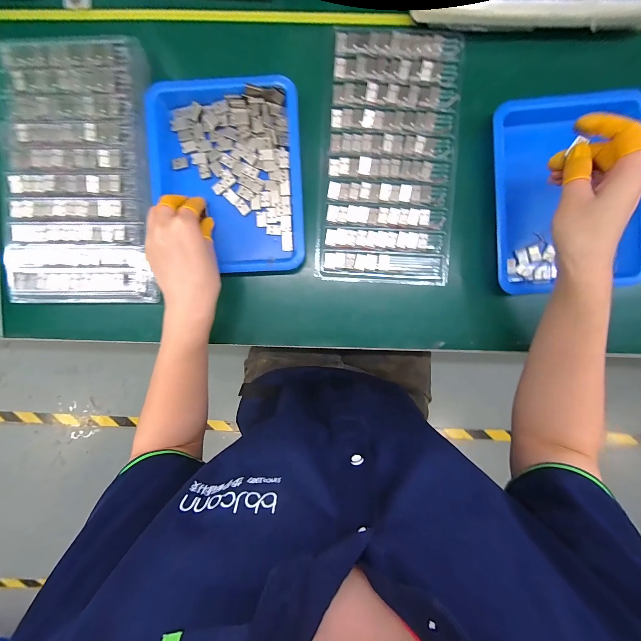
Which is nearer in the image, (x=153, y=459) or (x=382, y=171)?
(x=153, y=459)

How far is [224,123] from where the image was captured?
329 millimetres

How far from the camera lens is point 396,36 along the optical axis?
1.049 ft

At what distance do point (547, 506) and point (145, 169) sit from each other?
525 millimetres

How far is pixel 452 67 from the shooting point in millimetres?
324

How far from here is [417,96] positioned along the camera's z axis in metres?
0.33

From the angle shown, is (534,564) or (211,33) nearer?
(534,564)

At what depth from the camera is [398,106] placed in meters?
0.33

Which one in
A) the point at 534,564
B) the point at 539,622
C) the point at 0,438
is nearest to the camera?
the point at 539,622

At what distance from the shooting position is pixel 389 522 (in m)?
0.18

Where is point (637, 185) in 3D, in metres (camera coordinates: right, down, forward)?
(0.258, -0.110, 0.225)

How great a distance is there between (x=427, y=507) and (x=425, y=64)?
455 mm

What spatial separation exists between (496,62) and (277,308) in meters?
0.39

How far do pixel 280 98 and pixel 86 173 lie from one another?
241 millimetres

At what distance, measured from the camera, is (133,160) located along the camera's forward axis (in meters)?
0.32

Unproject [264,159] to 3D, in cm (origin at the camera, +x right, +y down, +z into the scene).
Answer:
(-6.8, -19.3, 33.0)

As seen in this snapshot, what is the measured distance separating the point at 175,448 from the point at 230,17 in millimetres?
515

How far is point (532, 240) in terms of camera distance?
1.124 feet

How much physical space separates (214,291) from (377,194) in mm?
223

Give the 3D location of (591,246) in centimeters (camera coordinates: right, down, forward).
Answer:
(23.3, -6.3, 23.7)

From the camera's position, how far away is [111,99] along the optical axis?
31.1 centimetres

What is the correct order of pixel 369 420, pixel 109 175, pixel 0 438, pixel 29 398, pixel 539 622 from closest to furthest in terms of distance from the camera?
pixel 539 622 < pixel 369 420 < pixel 109 175 < pixel 29 398 < pixel 0 438
